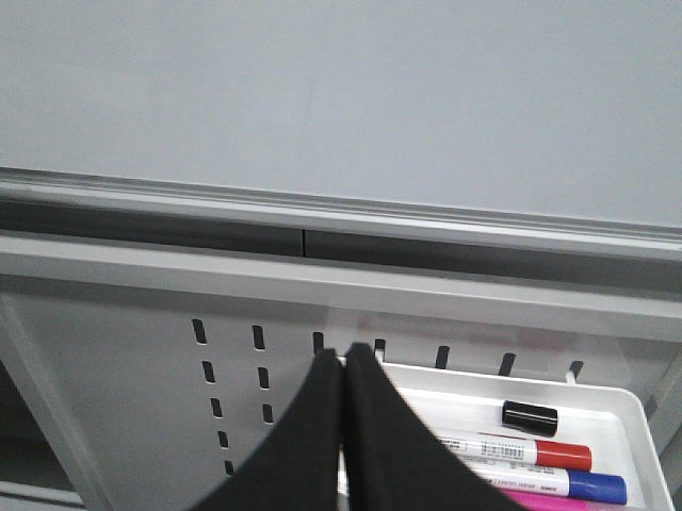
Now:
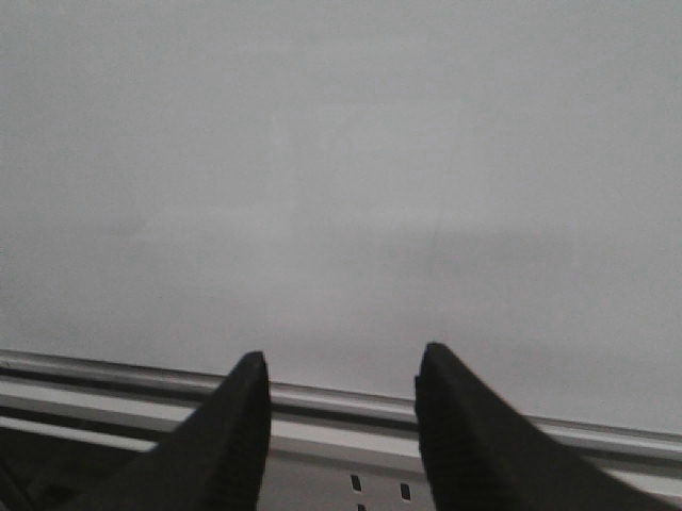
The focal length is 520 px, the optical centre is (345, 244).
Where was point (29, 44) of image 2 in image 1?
out of view
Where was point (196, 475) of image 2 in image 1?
on the gripper
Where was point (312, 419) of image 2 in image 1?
[138, 233]
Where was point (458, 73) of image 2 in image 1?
out of view
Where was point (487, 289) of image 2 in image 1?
out of view
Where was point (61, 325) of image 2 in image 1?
out of view
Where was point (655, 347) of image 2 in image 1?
[548, 93]
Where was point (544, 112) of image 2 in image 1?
out of view
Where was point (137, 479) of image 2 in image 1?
on the gripper
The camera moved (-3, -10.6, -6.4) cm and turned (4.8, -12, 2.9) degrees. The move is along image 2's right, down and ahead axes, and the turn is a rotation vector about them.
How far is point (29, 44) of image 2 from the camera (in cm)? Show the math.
Match in image 1: out of view, so can't triangulate
Estimated depth ≈ 26.7 cm
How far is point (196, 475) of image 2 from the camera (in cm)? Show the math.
Match in image 1: it moves with the camera, so can't triangulate
Estimated depth ≈ 6.9 cm
